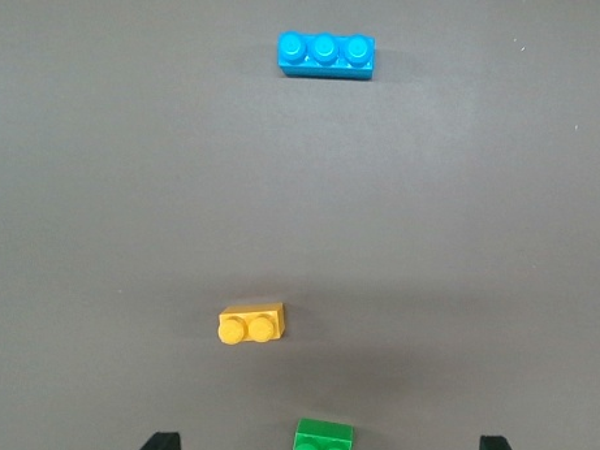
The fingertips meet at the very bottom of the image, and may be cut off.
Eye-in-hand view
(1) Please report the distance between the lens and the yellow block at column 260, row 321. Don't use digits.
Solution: Five hundred twenty-five millimetres
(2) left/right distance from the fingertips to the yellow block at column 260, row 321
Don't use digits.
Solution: Left: ninety-eight millimetres
